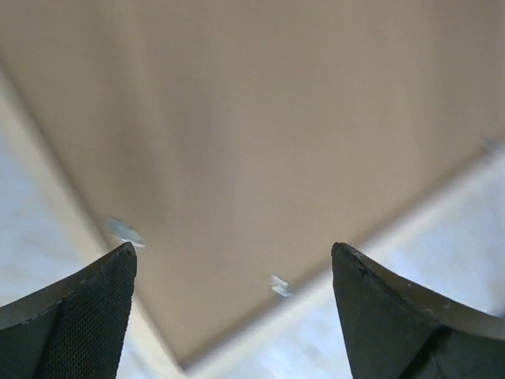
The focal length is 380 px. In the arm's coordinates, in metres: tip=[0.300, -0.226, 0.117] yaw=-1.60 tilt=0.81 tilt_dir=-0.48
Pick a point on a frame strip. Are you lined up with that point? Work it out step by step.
Frame strip: pixel (30, 141)
Where the gripper would land, going straight down: (168, 210)
Error right in the image ~ -0.076 m
Error up in the image ~ 0.043 m
Image right, in the arm's axes = (cos(yaw), sin(yaw)) = (cos(-1.60), sin(-1.60)) = (-0.029, -1.000)
Image up, in the arm's axes = (-sin(yaw), cos(yaw)) = (1.000, -0.029)
Move = error right * image right + error up * image up = -0.076 * (-0.029, -1.000) + 0.043 * (1.000, -0.029) = (0.045, 0.075) m
New position = tip + move = (0.300, -0.226) + (0.045, 0.075) = (0.345, -0.151) m
Distance to move = sqrt(0.045**2 + 0.075**2) = 0.087 m
Lined up (within 0.02 m)? 0.087 >= 0.02, so no
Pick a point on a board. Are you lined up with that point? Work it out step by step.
Board: pixel (251, 126)
Where the gripper would land, going straight down: (168, 210)
Error right in the image ~ 0.057 m
Error up in the image ~ 0.054 m
Image right, in the arm's axes = (cos(yaw), sin(yaw)) = (cos(-1.60), sin(-1.60)) = (-0.029, -1.000)
Image up, in the arm's axes = (-sin(yaw), cos(yaw)) = (1.000, -0.029)
Move = error right * image right + error up * image up = 0.057 * (-0.029, -1.000) + 0.054 * (1.000, -0.029) = (0.052, -0.059) m
New position = tip + move = (0.300, -0.226) + (0.052, -0.059) = (0.352, -0.285) m
Distance to move = sqrt(0.052**2 + (-0.059)**2) = 0.079 m
Lined up (within 0.02 m)? 0.079 >= 0.02, so no
